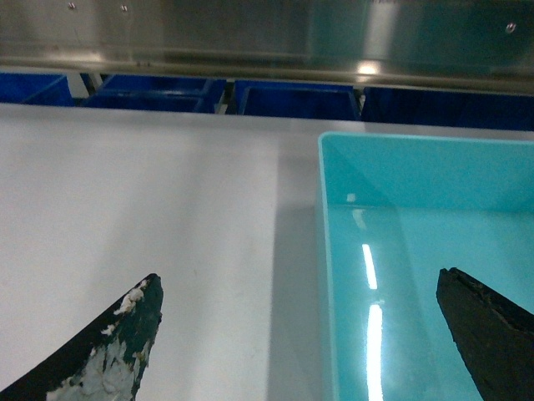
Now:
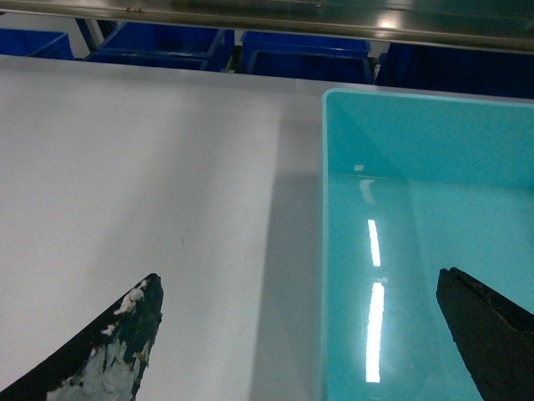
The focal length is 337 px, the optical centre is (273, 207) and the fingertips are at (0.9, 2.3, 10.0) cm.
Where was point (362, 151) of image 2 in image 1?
[355, 184]
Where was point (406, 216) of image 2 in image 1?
[397, 241]
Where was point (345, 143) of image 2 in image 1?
[339, 177]
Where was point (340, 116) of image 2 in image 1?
[335, 155]
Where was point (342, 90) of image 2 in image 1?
[336, 133]
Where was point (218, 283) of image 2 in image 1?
[229, 309]
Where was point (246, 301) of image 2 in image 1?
[257, 325]
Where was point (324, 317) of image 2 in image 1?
[333, 336]
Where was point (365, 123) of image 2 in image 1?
[357, 160]
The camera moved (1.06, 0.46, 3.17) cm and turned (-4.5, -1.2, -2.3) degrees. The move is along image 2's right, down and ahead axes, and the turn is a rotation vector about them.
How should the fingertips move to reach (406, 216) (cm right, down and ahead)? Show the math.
In image 1: (397, 241)
Lens distortion: small
Without the rotation = (397, 241) rotated by (4.5, 1.2, 2.3) degrees = (403, 220)
Shift in y = 220 − 216 = 4 px, too small to triangulate
Depth by eye ≈ 32.6 cm
Right of the camera = (x − centre x) × depth / focal length = (406 − 273) × 32.6 / 337 = 12.9 cm
Down from the camera = (y − centre y) × depth / focal length = (216 − 207) × 32.6 / 337 = 0.9 cm
From the fingertips = (right, down, depth) − fingertips = (12.9, 0.9, 32.6) − (0.9, 2.3, 10.0) = (12.0, -1.4, 22.6) cm
Between the fingers? no
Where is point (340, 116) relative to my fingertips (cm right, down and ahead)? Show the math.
In image 1: (335, 155)
Lens distortion: small
Without the rotation = (335, 155) rotated by (4.5, 1.2, 2.3) degrees = (346, 130)
Shift in y = 130 − 116 = 14 px
Pixels from centre = 130 − 207 = -77 px
Depth = (focal length × move down − pixels from centre × move ahead) / shift = (337 × 0.46 − (-77) × 3.17) / 14 = (155.02 − (-244.09)) / 14 = 399.11 / 14 = 28.5 cm
Right of the camera = (x − centre x) × depth / focal length = (340 − 273) × 28.5 / 337 = 5.7 cm
Down from the camera = (y − centre y) × depth / focal length = (116 − 207) × 28.5 / 337 = -7.7 cm
From the fingertips = (right, down, depth) − fingertips = (5.7, -7.7, 28.5) − (0.9, 2.3, 10.0) = (4.8, -10.0, 18.5) cm
Between the fingers? no
